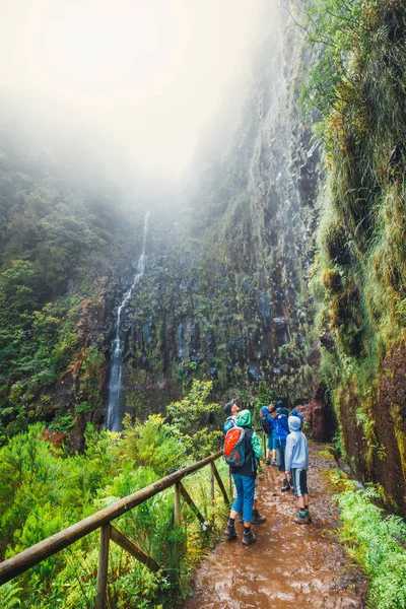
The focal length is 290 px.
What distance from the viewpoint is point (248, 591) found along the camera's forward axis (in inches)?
109

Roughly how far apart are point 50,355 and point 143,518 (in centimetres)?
1836

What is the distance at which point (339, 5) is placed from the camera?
3.72 metres

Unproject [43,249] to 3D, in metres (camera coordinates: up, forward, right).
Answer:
(4.46, 22.98, -12.88)

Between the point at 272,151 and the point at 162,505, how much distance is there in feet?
53.8

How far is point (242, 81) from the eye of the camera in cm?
2386

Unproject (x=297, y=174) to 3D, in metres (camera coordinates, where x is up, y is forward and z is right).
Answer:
(5.48, 11.99, 3.99)

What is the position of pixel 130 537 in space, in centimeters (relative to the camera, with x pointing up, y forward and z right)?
(-221, 271, -69)

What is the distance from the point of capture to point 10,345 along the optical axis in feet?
61.3

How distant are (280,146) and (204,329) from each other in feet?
36.3

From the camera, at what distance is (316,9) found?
3934 mm

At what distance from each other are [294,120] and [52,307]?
19358 millimetres

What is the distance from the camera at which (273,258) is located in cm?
1522

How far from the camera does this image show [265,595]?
8.92ft

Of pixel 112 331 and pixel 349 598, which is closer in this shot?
pixel 349 598

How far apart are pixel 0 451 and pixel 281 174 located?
14890 mm

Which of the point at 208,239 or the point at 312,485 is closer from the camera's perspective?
the point at 312,485

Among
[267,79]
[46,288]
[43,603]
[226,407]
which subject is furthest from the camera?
[46,288]

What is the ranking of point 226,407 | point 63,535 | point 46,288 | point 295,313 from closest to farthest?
point 63,535, point 226,407, point 295,313, point 46,288

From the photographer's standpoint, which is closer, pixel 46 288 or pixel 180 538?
pixel 180 538

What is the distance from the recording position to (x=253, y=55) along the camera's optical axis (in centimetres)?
1955

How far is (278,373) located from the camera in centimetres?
1452

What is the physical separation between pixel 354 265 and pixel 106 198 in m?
30.7
